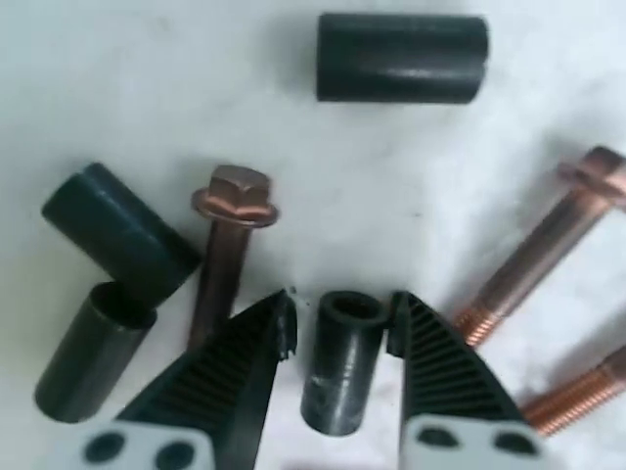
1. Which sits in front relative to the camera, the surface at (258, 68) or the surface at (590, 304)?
surface at (258, 68)
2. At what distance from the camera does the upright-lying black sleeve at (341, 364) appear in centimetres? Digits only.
11.9
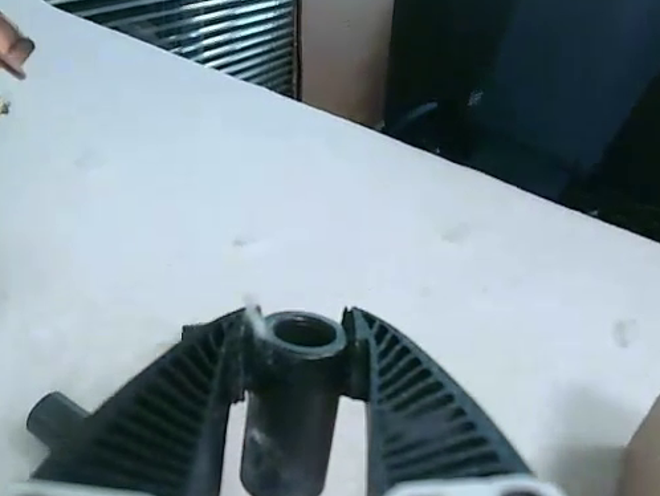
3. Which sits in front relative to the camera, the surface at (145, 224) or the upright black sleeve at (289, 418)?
upright black sleeve at (289, 418)
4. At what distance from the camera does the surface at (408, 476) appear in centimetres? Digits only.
8.4
